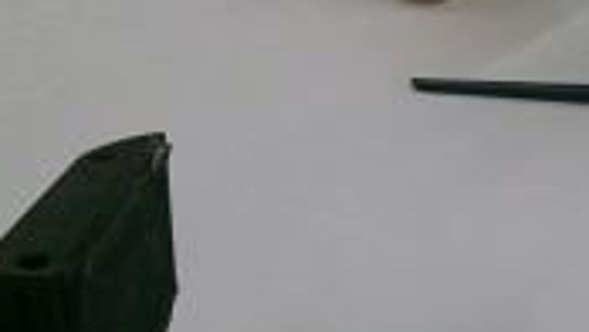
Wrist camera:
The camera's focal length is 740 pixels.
[INFO] the surface at (468,157) distance from lens: 294 millimeters.
[INFO] point-to-point distance the surface at (560,66)–the surface at (269,221): 165 millimeters.
[INFO] the surface at (269,221) distance from viewpoint: 270 millimeters.
